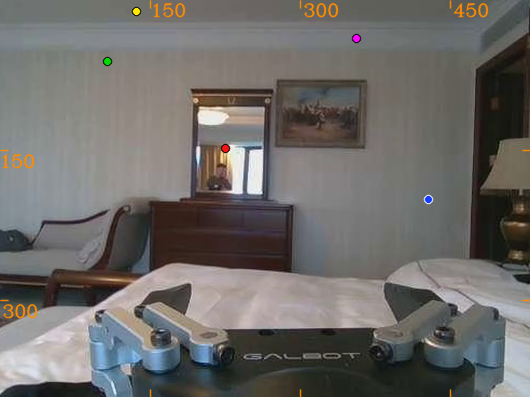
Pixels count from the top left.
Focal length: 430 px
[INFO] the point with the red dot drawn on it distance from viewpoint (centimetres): 363
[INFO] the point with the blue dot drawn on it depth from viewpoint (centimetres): 353
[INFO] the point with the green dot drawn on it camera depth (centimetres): 370
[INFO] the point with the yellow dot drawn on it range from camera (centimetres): 341
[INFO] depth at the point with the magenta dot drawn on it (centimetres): 355
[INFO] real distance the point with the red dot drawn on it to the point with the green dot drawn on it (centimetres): 130
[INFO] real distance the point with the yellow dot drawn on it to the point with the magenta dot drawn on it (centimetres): 182
